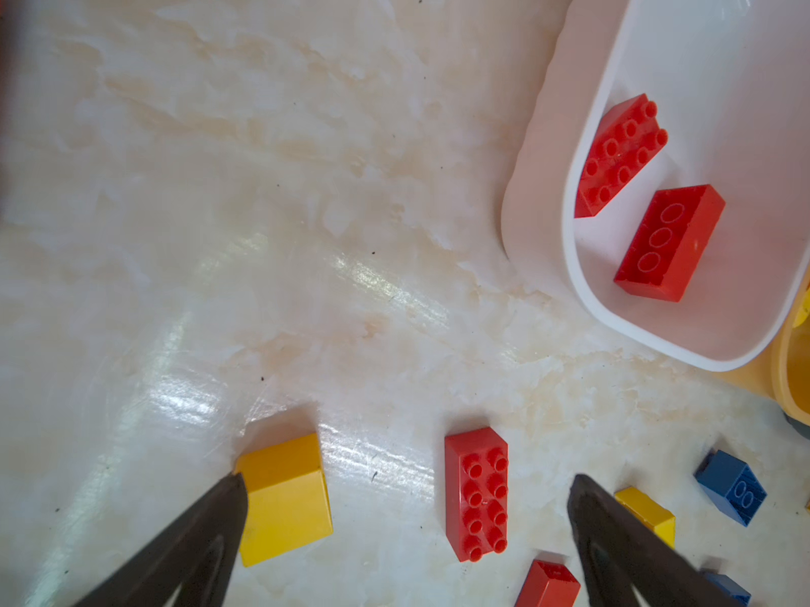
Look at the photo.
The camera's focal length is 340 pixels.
**Question:** Tap the yellow brick @ (290, 519) on its side farthest from the red lego @ (658, 266). Does it scoot right or left as the camera sees it?
**Answer:** Right.

**Question:** If a reach ended at the red lego @ (658, 266) instead of the yellow brick @ (290, 519), which way must the arm go to fix it, left or right?
**Answer:** Left.

